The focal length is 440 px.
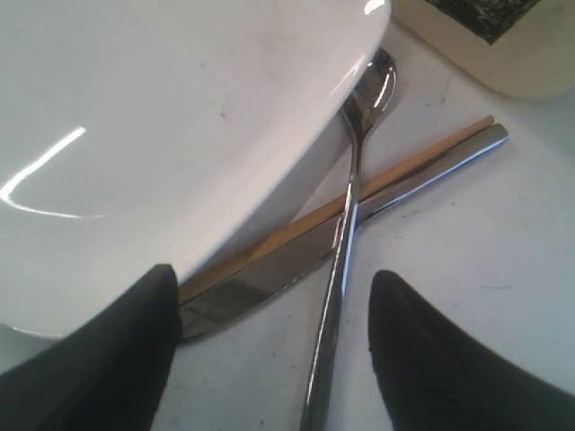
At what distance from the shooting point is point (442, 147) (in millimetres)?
223

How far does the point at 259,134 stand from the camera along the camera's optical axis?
20.8 centimetres

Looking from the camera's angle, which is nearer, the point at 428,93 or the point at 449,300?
the point at 449,300

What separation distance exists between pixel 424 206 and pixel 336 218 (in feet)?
0.155

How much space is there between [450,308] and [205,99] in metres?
0.148

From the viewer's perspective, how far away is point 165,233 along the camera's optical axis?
0.183 meters

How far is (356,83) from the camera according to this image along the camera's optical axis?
22.5 cm

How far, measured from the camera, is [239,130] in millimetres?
209

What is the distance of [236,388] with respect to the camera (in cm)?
16.8

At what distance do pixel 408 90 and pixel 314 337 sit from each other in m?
0.141

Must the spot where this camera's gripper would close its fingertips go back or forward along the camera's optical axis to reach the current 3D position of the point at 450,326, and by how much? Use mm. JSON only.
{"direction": "back", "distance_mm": 24}

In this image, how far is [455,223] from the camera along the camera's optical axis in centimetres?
21.4

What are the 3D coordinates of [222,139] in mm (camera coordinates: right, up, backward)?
(-30, 27, -206)

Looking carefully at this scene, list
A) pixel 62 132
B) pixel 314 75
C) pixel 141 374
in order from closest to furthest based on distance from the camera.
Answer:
pixel 141 374, pixel 62 132, pixel 314 75

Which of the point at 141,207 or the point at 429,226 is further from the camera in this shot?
the point at 429,226

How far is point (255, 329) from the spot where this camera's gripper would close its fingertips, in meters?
0.062

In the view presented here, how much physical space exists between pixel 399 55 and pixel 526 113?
0.255 ft

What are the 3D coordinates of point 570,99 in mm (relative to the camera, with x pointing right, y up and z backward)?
(166, 58, -261)

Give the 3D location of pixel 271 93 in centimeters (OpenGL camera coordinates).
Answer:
(-0.7, 5.1, -21.7)

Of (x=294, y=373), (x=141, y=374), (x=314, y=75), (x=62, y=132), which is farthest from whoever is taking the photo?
(x=314, y=75)

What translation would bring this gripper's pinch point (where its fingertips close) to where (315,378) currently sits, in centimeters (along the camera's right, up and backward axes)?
(1.2, -3.8, -5.2)

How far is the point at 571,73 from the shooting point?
0.221m

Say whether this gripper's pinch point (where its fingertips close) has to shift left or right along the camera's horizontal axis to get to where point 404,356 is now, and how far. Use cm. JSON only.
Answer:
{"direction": "right", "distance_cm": 2.8}

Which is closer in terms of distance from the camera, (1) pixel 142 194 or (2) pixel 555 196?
(1) pixel 142 194

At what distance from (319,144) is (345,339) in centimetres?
9.0

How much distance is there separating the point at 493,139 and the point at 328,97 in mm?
94

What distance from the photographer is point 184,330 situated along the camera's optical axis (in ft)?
0.562
